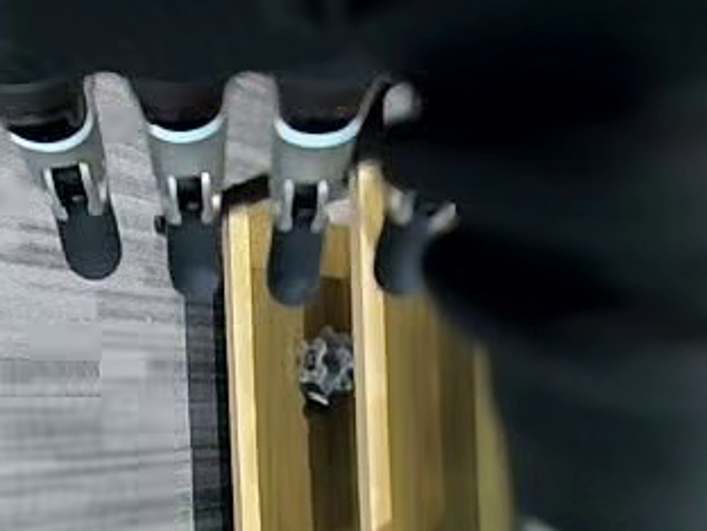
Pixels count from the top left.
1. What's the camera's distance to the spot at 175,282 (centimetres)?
About 18.8 centimetres
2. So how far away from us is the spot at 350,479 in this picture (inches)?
About 36.7 inches
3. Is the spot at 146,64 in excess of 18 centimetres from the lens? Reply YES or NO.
NO
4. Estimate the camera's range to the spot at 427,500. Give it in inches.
About 29.3 inches
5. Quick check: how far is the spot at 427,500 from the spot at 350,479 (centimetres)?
About 20.9 centimetres
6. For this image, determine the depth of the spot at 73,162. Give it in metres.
About 0.144 metres
